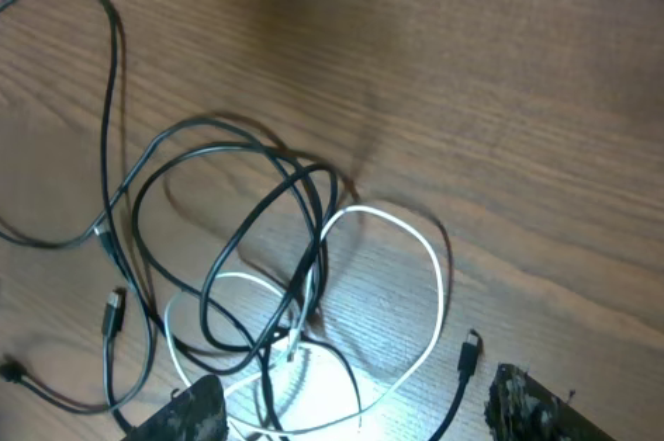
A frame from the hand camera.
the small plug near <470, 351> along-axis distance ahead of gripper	18 centimeters
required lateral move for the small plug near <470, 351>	right
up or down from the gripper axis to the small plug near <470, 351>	down
